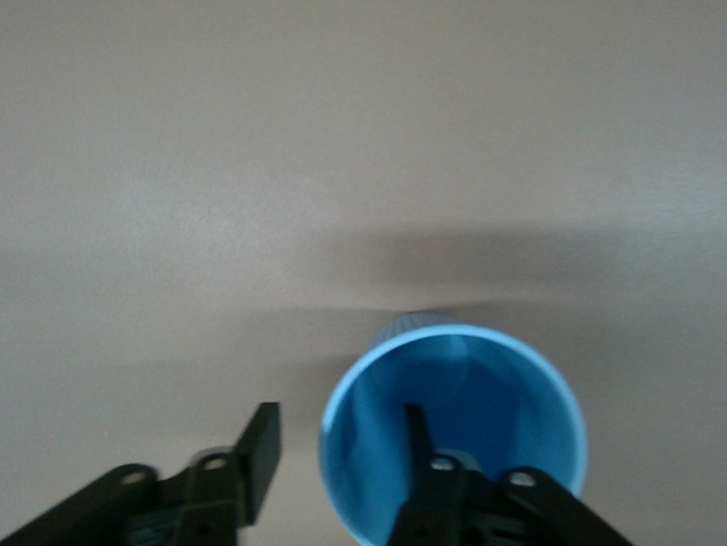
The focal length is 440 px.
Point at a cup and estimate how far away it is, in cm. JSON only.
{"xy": [501, 408], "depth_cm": 19.5}
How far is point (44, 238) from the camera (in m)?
0.229
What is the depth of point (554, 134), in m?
0.221
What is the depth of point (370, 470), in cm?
16.9
